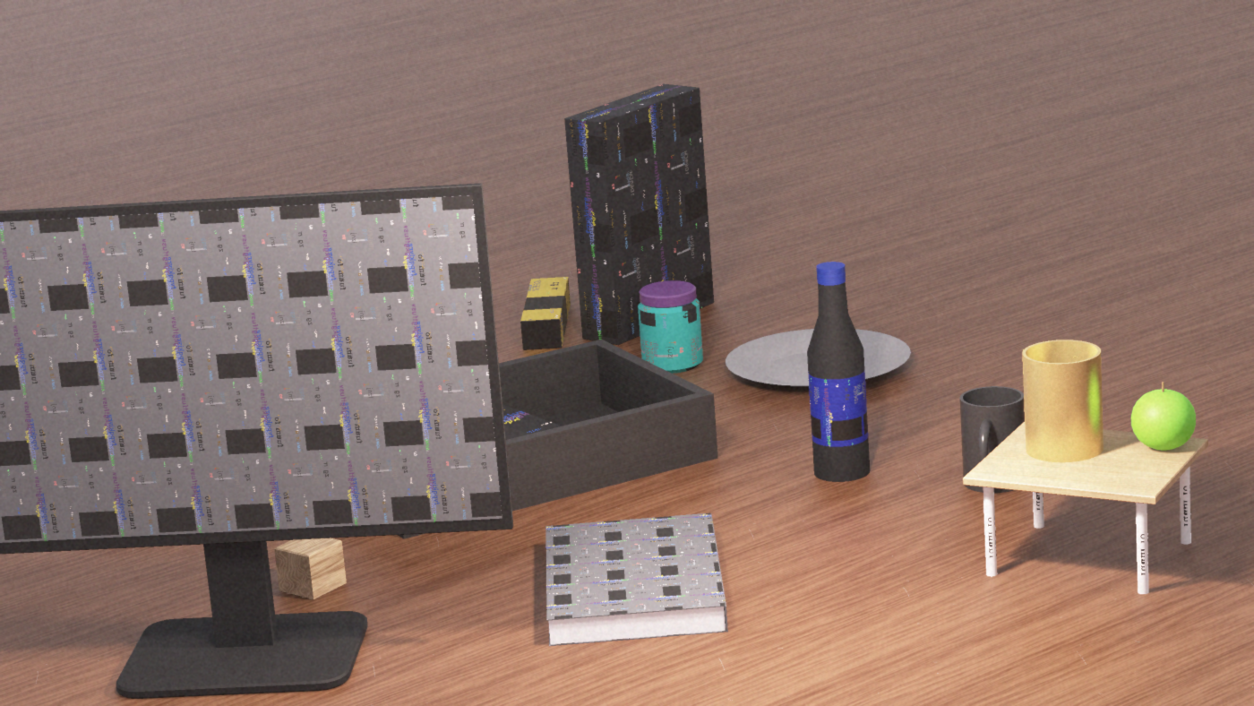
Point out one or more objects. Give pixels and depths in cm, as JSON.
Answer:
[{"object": "bottle", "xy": [837, 384], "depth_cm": 314.2}, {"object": "box", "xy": [638, 204], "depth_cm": 368.8}]

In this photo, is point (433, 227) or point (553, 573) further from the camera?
point (553, 573)

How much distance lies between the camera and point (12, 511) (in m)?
2.799

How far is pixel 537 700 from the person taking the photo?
269.5 cm

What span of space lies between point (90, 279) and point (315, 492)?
0.286 m

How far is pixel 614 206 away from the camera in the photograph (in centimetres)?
365.1

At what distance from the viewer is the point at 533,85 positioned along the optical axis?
16.934 ft

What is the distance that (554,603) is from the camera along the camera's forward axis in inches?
111.78

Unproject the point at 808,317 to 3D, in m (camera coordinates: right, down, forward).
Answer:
(0.228, -0.044, 3.748)

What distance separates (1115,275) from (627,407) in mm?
764

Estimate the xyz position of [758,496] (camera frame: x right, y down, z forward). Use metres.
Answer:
(0.139, 0.152, 3.151)

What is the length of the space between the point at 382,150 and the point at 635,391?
1.498 metres

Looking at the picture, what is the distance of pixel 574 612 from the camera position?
2.814m

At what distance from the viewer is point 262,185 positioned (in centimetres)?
461.6

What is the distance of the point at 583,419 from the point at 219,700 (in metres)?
0.789

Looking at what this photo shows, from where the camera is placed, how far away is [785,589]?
2902mm

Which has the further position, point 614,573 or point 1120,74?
point 1120,74

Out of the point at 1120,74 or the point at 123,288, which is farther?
the point at 1120,74
